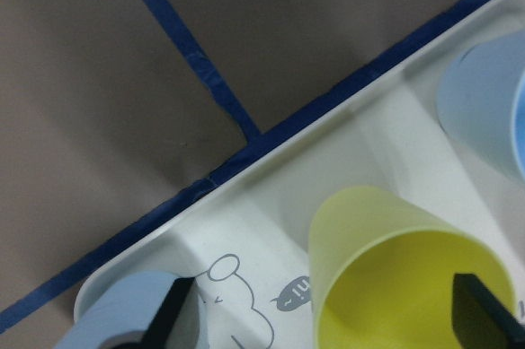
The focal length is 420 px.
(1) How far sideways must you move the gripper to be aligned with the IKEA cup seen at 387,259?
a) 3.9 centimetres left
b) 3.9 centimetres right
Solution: b)
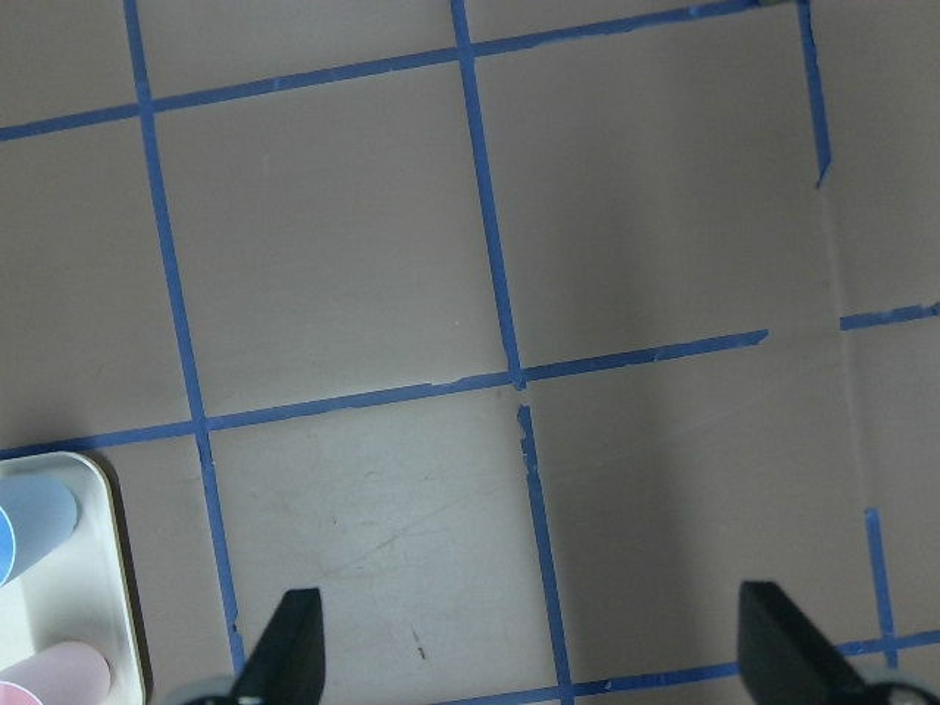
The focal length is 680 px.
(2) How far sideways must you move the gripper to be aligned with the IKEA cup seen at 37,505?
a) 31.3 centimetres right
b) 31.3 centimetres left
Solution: b)
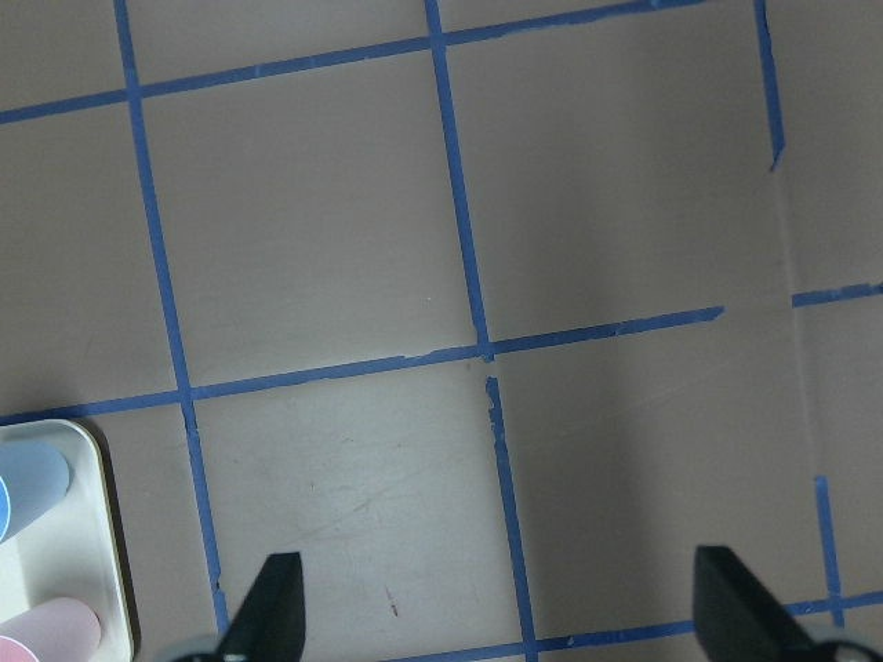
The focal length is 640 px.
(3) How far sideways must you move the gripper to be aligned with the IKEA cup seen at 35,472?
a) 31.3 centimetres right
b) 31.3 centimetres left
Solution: b)
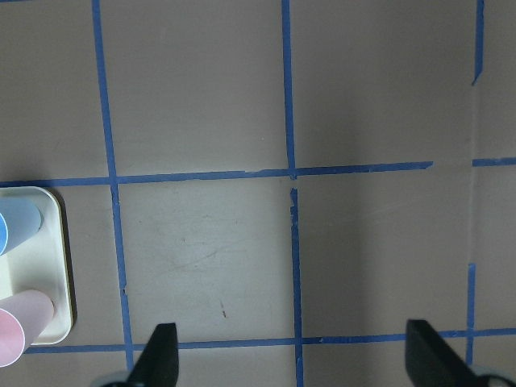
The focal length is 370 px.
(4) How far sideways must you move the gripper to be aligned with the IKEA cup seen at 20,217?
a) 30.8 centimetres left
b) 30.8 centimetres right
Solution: a)
